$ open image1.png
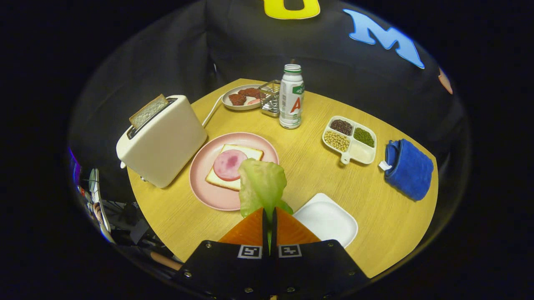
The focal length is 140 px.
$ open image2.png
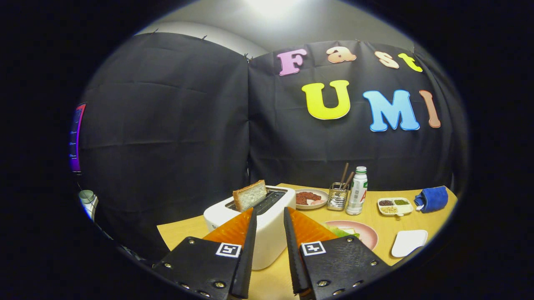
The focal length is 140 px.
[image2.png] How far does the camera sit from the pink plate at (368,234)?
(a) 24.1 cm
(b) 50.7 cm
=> a
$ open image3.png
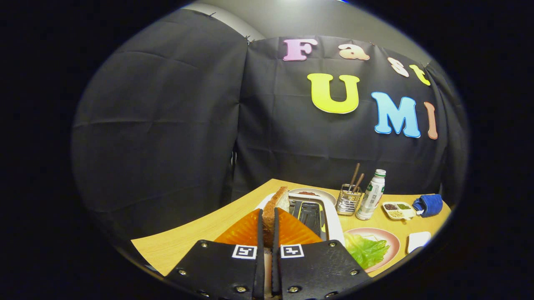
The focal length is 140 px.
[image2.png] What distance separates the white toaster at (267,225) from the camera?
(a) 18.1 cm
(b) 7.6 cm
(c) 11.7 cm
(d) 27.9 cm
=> a
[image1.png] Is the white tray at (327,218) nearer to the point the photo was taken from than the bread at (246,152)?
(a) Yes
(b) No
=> a
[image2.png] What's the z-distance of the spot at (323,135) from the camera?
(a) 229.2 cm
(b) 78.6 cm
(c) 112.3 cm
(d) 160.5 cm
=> b
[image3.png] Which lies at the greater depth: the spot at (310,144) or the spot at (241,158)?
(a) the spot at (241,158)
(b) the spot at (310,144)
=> a
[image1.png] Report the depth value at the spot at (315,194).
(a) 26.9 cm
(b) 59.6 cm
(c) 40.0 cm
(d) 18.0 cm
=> a
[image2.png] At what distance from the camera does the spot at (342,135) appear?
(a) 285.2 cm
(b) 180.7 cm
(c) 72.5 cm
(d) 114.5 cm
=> c
